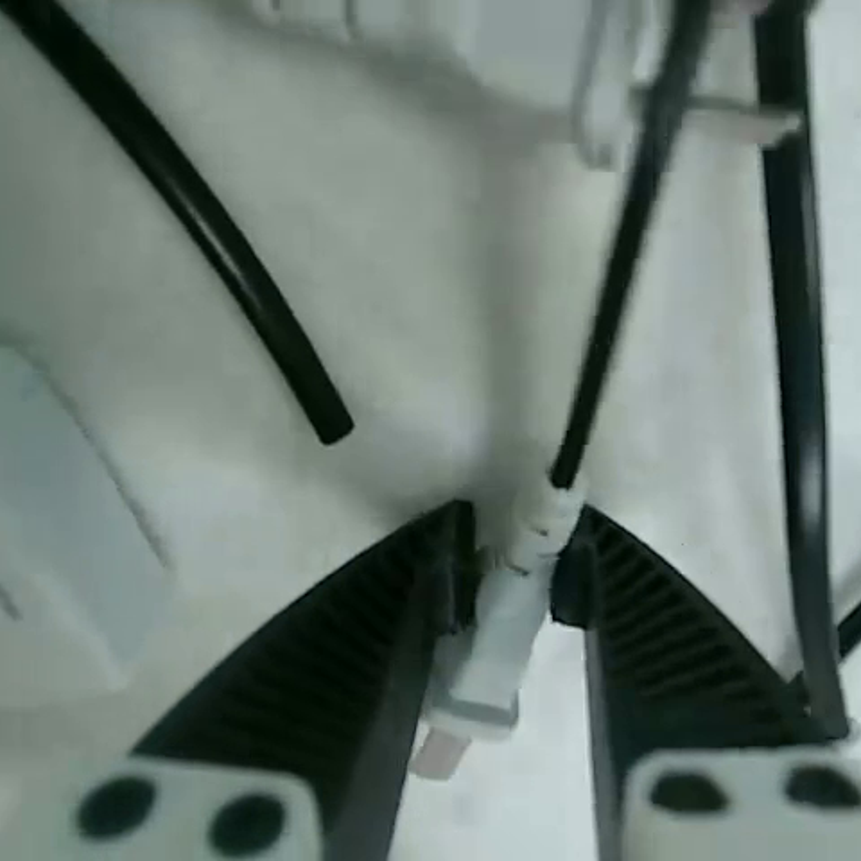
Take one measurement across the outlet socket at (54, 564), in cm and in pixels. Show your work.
Real span ~ 4.3 cm
Opposite edges: (54, 393), (54, 702)
Span in the image = 702 - 393 = 309 px
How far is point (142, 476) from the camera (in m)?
0.117
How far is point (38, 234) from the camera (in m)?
0.097
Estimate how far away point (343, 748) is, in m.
0.084
